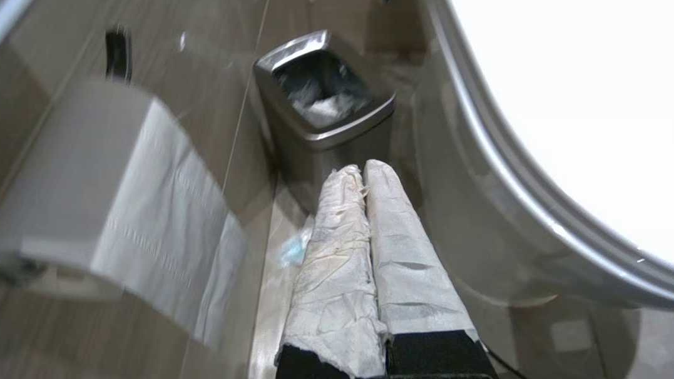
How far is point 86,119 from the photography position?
0.202 m

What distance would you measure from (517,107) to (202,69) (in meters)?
0.380

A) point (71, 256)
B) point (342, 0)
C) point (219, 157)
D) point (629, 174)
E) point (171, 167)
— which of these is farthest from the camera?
point (342, 0)

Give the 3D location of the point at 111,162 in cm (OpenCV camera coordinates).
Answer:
(-11.4, -1.4, 19.9)

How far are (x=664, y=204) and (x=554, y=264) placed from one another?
10.5 centimetres

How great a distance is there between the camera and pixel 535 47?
448 millimetres

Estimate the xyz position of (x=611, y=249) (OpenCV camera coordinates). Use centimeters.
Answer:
(23.0, 5.1, 34.4)

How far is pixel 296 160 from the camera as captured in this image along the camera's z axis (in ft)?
2.386

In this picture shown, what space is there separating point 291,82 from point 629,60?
20.54 inches

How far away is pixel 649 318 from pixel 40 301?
905 mm

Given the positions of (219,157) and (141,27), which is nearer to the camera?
(141,27)

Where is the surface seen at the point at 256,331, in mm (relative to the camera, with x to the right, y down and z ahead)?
(-154, 273, 764)

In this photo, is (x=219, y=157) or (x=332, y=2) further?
(x=332, y=2)

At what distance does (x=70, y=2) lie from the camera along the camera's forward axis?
0.948 feet

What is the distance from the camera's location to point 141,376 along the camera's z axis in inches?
15.04

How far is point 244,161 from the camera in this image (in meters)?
0.709

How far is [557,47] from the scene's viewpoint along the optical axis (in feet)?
1.458

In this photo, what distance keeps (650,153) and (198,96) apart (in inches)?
19.10

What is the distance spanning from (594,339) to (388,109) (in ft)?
1.792

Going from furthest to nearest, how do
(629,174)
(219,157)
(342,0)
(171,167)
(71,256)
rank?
(342,0) > (219,157) > (629,174) > (171,167) > (71,256)

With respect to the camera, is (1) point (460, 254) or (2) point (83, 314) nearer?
(2) point (83, 314)

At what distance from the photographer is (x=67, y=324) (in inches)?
11.32

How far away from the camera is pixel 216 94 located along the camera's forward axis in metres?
0.575
